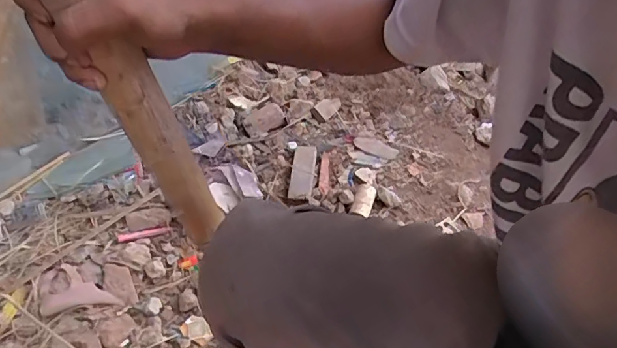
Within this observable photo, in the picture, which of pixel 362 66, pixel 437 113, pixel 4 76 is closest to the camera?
pixel 362 66

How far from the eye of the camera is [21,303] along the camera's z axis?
2.614 ft

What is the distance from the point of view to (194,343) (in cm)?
76.3

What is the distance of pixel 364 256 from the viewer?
359 millimetres

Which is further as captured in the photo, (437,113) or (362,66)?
(437,113)

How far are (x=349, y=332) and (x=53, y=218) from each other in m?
0.77

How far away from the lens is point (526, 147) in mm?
342

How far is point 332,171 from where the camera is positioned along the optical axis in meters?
1.00

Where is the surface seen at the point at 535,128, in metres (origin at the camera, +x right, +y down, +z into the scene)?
(0.158, -0.031, 0.331)

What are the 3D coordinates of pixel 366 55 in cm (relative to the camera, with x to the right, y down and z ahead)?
(5.4, -11.0, 44.0)

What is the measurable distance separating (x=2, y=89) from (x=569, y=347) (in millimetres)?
1021

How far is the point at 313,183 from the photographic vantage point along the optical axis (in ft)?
3.18

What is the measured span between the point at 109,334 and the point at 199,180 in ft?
1.56

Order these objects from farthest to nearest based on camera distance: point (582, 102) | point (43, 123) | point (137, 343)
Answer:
point (43, 123) → point (137, 343) → point (582, 102)

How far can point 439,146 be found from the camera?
3.490 ft

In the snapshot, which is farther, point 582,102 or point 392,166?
point 392,166

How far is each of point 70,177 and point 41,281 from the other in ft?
0.71

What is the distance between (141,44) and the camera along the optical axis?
30.1 centimetres

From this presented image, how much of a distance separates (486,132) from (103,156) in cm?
84.9

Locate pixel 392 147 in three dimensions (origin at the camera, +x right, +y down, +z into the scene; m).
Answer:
(0.186, -0.058, 1.054)

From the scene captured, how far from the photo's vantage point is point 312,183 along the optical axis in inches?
38.08

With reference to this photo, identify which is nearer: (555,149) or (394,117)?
(555,149)

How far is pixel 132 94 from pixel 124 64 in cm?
2.7
